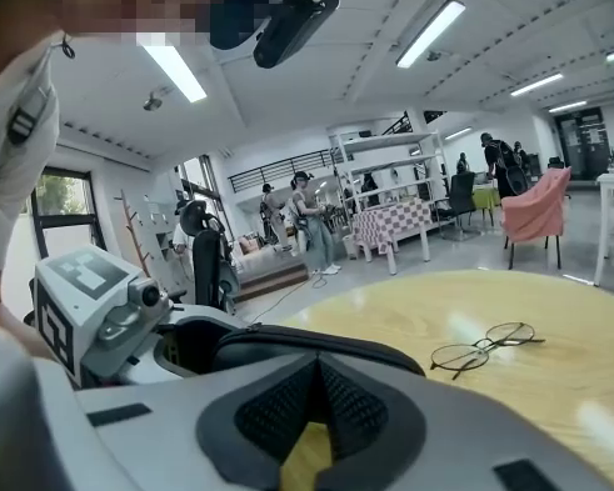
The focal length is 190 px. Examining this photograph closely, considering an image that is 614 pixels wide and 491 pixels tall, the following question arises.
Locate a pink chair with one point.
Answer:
[537,223]

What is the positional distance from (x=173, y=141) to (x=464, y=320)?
405.4cm

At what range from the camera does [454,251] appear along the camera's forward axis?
80.51 inches

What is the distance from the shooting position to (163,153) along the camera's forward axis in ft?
9.46

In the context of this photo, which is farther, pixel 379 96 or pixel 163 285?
pixel 379 96

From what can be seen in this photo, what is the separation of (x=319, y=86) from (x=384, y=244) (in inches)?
108.60

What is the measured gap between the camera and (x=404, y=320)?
0.23m

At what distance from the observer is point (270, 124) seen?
3.18 metres

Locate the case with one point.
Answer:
[300, 345]

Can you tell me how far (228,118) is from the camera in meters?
2.76

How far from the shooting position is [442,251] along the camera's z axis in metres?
2.20

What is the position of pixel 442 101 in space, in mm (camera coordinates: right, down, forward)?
(2981, -3382, 3153)

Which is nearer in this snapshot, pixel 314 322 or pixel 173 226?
pixel 314 322

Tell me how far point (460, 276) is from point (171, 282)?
9.923ft

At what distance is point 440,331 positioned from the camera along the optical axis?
183mm

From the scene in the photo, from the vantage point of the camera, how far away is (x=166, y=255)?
8.004 feet

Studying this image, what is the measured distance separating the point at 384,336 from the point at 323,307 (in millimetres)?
144

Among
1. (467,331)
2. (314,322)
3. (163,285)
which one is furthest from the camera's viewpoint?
(163,285)

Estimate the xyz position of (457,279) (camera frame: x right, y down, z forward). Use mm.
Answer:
(266, 56, 273)
